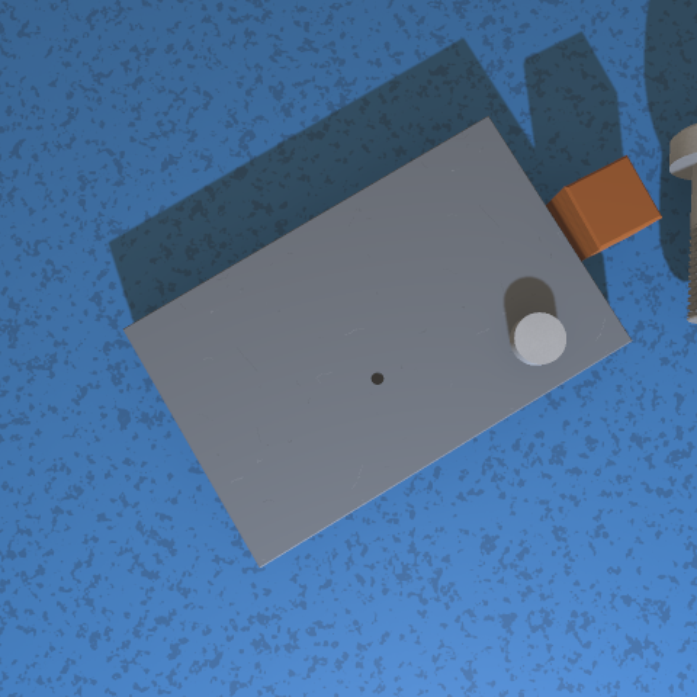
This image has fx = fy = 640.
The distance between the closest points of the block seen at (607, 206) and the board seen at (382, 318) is 0.5 cm.
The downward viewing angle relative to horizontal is 85 deg.
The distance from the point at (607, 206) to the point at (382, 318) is 10.4 cm.
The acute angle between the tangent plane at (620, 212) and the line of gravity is 90 deg.
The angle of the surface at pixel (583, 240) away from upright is 0 deg.
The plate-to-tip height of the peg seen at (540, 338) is 0.7 cm.
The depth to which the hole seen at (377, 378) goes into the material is 1.0 cm.
